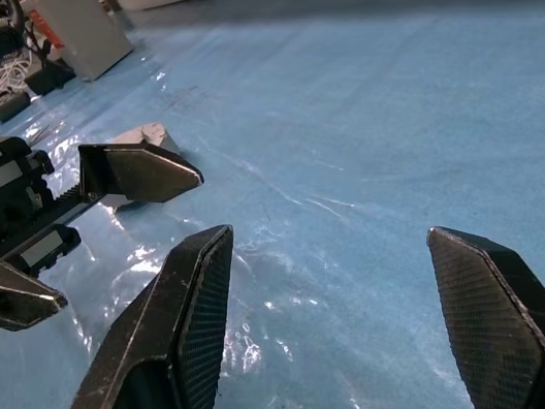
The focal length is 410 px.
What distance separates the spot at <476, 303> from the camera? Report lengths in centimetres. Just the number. 8
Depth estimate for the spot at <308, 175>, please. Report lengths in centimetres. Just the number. 30
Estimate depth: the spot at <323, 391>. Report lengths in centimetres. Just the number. 18
